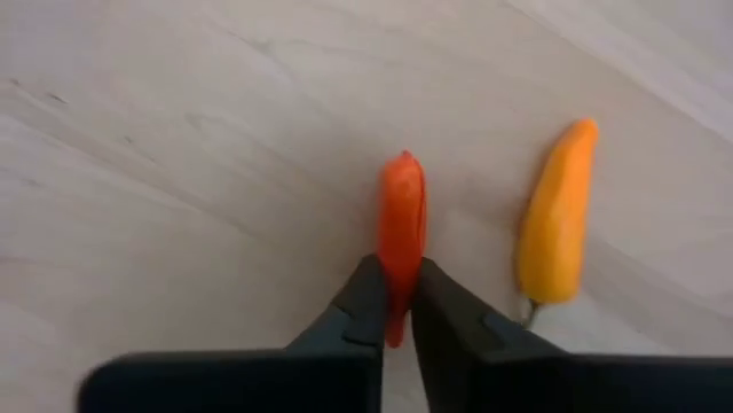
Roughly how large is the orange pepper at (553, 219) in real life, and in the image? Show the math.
Physical size ~ 4.7 cm
Endpoints: (544, 303), (564, 132)
Size in pixels = sqrt((564 - 544)**2 + (303 - 132)**2) = 172 px
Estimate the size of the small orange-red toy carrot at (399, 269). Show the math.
Physical size ~ 5.2 cm
Endpoints: (396, 347), (405, 152)
Size in pixels = sqrt((405 - 396)**2 + (347 - 152)**2) = 195 px
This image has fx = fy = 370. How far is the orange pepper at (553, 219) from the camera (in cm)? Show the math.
Depth = focal length * physical size / size in pixels = 370 * 4.7 / 172 = 10.1 cm
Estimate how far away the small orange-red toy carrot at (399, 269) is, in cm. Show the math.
Depth = focal length * physical size / size in pixels = 370 * 5.2 / 195 = 9.9 cm
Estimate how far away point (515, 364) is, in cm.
4.8
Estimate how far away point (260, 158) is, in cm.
9.7
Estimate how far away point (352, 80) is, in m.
0.097
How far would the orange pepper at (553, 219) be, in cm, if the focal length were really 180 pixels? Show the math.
Depth = focal length * physical size / size in pixels = 180 * 4.7 / 172 = 4.9 cm
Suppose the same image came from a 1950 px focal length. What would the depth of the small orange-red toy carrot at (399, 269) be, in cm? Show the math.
Depth = focal length * physical size / size in pixels = 1950 * 5.2 / 195 = 52.0 cm
